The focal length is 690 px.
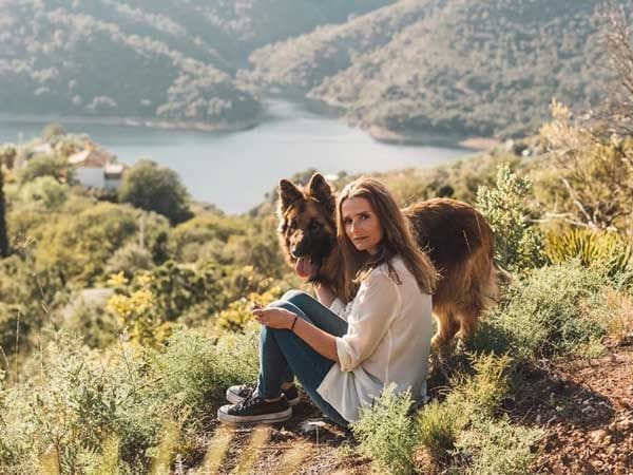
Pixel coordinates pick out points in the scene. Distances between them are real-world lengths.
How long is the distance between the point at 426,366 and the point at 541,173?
8607 millimetres

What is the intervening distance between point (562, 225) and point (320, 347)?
6741mm

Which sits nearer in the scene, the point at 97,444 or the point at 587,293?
the point at 97,444

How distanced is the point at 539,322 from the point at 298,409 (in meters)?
1.28

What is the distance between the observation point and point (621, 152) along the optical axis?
8.39 m

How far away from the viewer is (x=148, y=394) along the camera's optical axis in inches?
130

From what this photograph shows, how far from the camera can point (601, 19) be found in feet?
27.4

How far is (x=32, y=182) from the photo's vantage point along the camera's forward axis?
5847 cm

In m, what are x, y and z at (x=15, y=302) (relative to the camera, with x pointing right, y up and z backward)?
(-8.84, -1.90, -20.14)

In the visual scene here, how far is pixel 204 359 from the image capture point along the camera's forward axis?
347 centimetres

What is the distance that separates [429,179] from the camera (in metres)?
41.5

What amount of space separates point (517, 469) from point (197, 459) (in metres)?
1.41

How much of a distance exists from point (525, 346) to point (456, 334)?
1.95ft

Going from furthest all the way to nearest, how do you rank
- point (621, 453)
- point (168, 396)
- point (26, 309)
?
point (26, 309) → point (168, 396) → point (621, 453)

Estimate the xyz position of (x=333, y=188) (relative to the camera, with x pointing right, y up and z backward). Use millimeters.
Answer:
(96, 270, -3781)

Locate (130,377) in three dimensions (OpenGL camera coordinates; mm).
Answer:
(-871, -654, -3209)

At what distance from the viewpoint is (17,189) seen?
184 feet

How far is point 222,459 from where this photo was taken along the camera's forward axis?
294 centimetres

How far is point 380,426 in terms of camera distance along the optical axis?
246 cm

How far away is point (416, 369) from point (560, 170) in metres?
7.00

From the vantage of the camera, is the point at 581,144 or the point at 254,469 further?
the point at 581,144

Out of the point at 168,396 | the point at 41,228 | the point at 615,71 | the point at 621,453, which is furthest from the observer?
the point at 41,228

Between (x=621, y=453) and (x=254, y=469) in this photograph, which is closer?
(x=621, y=453)
